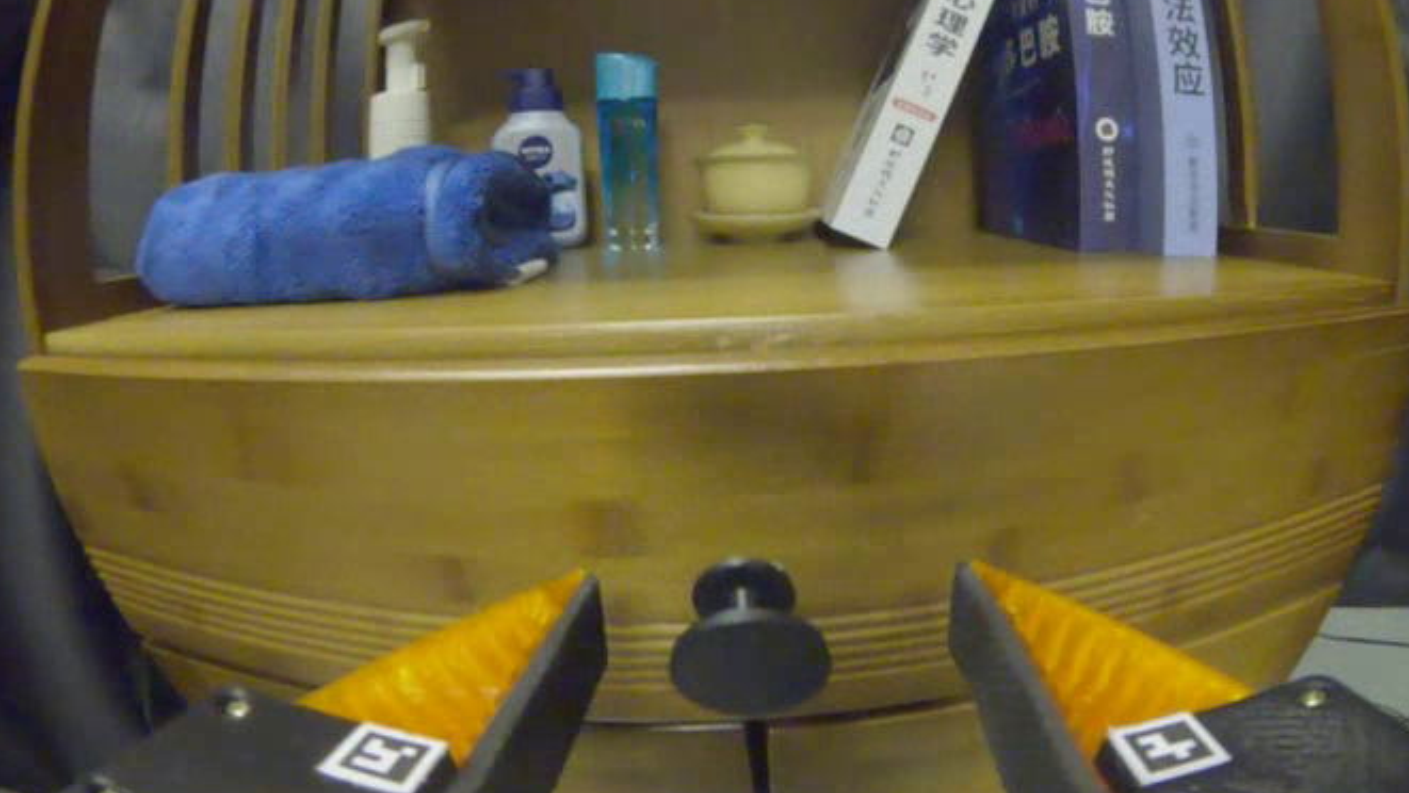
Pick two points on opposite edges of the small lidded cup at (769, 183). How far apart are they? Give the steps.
Real size ≈ 6.8 cm
Edge pixels: (702, 183), (813, 183)
Size in pixels = 813 − 702 = 111 px
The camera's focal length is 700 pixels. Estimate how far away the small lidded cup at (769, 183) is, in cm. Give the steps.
Depth = focal length × real size ÷ size in pixels = 700 × 6.8 ÷ 111 = 42.9 cm
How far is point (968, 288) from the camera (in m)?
0.22
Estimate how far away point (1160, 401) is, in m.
0.18
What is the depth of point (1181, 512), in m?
0.19
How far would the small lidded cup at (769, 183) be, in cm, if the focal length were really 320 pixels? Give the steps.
Depth = focal length × real size ÷ size in pixels = 320 × 6.8 ÷ 111 = 19.6 cm
